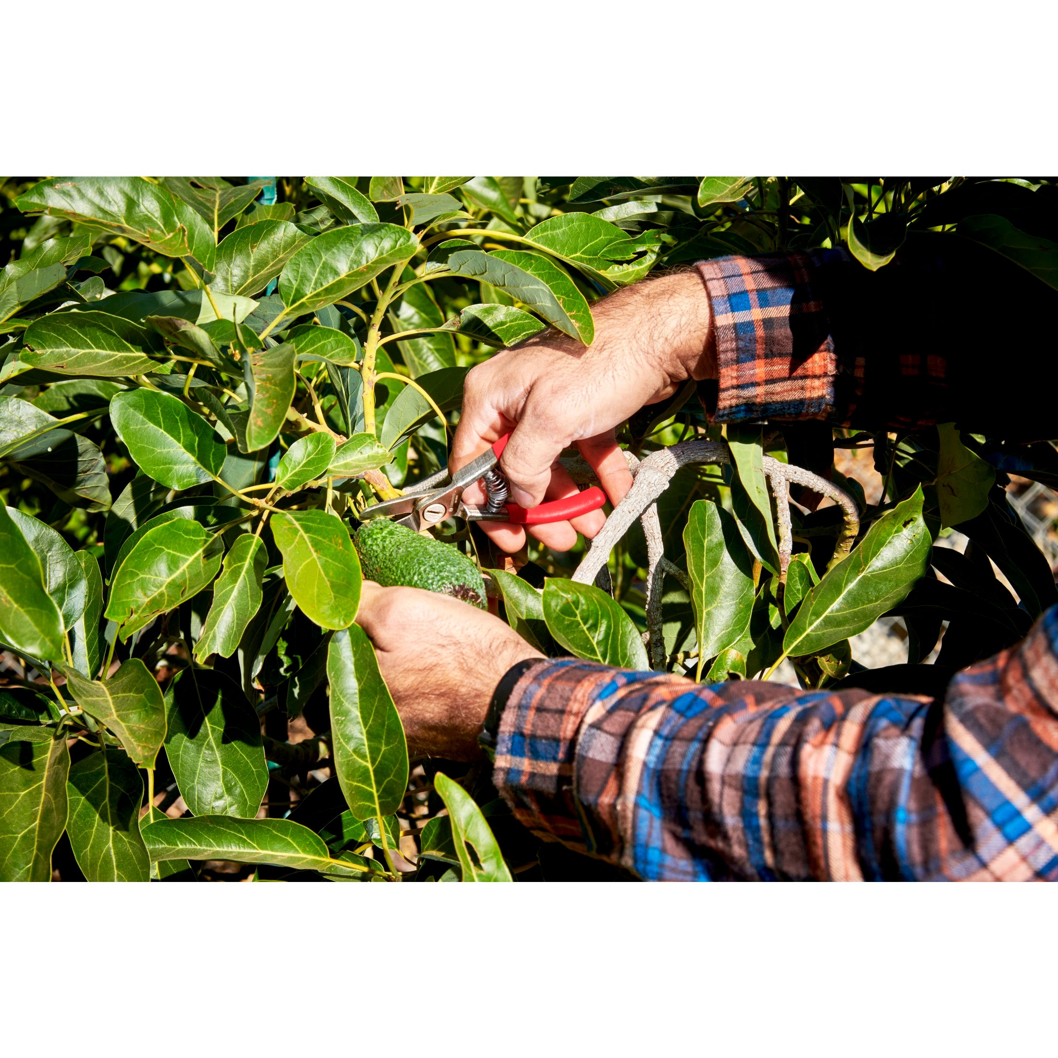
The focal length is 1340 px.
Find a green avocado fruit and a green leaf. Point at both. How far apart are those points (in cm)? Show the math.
Green avocado fruit: pixel (417, 562), depth: about 100.4 cm
Green leaf: pixel (245, 843), depth: about 97.8 cm
Offset across the image: about 23.9 cm
Depth offset = 100.4 - 97.8 = 2.6 cm
Straight-line distance = sqrt(offset across the image^2 + depth offset^2) = sqrt(23.9^2 + 2.6^2) = 24.0 cm
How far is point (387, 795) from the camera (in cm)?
98.4
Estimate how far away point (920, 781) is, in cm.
79.5
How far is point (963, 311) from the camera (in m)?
1.105
